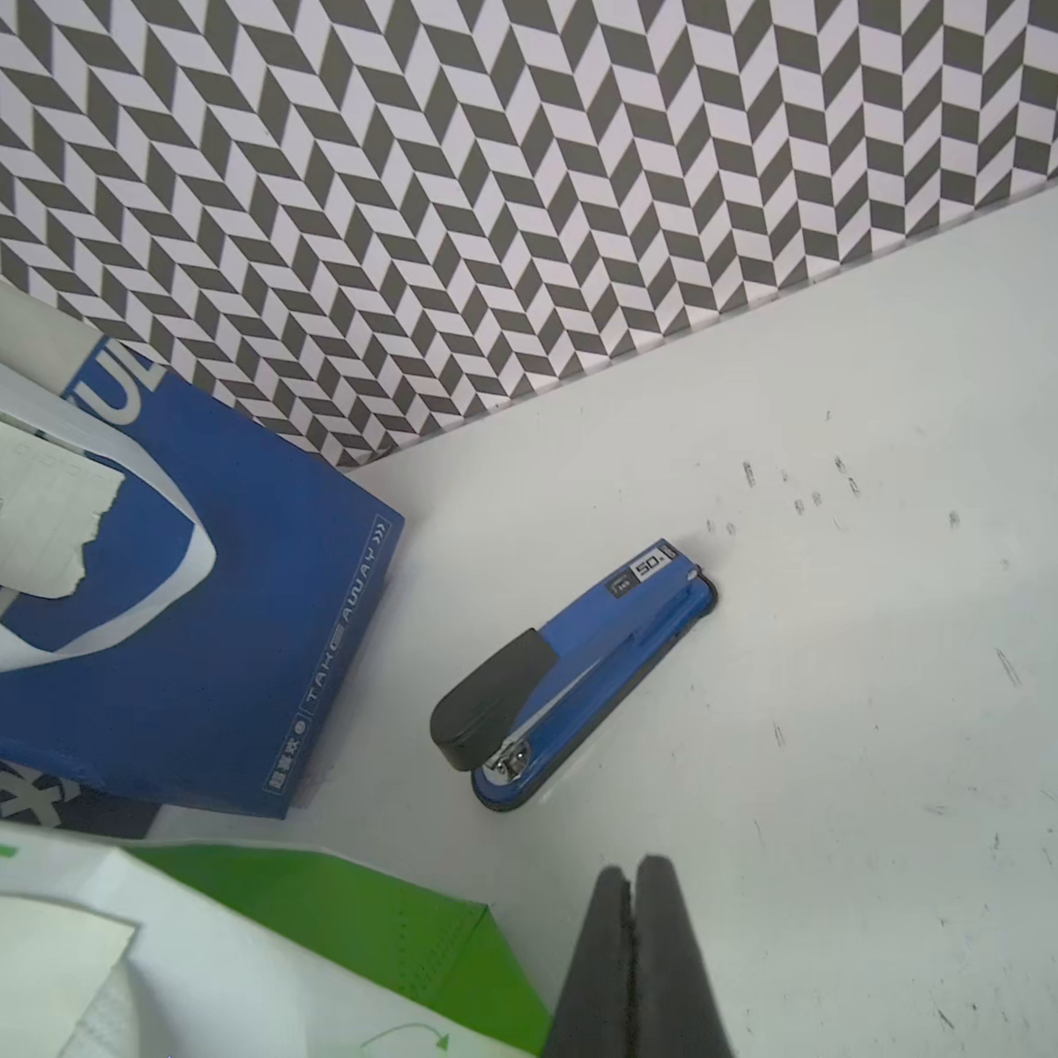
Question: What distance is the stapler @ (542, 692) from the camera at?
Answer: About 262 mm.

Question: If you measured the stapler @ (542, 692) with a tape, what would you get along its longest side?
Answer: Looks like 139 mm.

